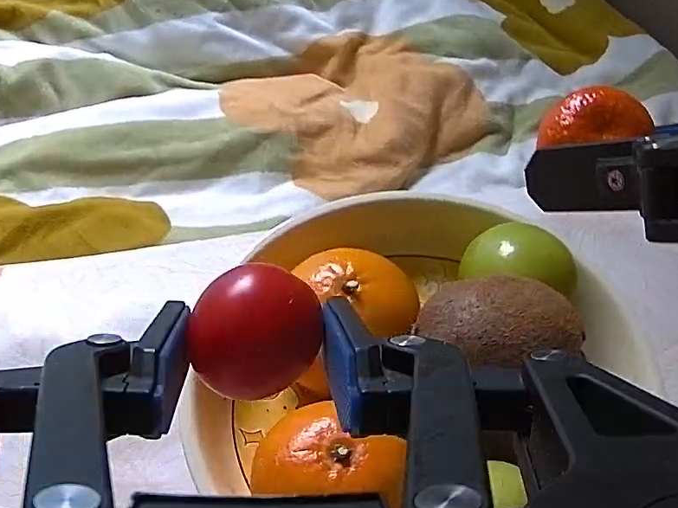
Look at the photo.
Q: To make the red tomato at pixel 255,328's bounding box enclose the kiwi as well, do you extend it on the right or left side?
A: Right.
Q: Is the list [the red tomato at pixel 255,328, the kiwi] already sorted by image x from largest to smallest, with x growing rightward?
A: No.
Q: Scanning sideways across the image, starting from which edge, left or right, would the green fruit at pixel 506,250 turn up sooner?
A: Right.
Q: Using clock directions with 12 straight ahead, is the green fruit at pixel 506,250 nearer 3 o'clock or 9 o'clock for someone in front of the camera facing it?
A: 9 o'clock.
